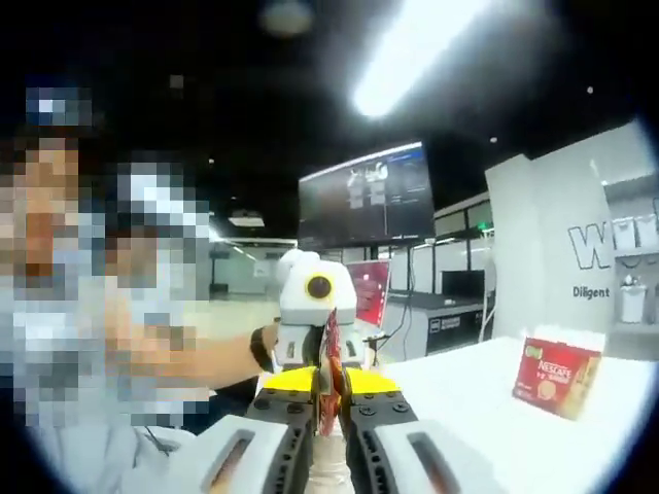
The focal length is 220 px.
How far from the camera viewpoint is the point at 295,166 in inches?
107.46

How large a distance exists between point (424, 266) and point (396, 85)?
386.0cm

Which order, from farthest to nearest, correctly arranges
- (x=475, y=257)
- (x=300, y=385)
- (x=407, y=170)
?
(x=475, y=257) > (x=407, y=170) > (x=300, y=385)

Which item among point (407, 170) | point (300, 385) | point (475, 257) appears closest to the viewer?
point (300, 385)

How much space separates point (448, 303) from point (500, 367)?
190.0cm

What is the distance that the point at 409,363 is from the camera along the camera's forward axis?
70.3cm

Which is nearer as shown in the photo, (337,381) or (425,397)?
(337,381)

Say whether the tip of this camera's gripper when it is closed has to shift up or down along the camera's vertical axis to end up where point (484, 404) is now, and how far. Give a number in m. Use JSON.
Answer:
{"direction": "down", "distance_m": 0.289}

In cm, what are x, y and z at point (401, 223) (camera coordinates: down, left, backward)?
(-13.5, -22.6, -66.7)

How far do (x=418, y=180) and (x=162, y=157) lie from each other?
324.3cm

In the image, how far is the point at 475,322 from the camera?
7.155ft

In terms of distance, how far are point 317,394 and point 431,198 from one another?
0.663 metres

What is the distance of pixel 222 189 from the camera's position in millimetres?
3269

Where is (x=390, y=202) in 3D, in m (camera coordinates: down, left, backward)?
(-0.213, -0.201, -0.688)

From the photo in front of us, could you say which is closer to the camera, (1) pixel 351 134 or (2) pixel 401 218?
(2) pixel 401 218

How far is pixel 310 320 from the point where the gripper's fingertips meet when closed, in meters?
0.106

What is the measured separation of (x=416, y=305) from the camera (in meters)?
2.386

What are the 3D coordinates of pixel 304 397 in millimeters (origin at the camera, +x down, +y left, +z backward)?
(53, 10, -75)

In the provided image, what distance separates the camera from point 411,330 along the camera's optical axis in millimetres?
2256

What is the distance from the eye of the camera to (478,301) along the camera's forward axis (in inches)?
91.30

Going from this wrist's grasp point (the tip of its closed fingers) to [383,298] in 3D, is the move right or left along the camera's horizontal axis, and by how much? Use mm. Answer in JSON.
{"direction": "right", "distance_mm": 161}

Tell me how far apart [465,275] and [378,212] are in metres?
3.044

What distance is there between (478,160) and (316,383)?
3034 millimetres

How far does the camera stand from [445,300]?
273.9cm

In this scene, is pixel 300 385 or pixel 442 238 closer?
pixel 300 385

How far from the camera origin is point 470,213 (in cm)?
322.0

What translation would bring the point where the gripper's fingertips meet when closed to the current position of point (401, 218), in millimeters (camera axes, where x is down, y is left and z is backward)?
(-208, -216, -539)
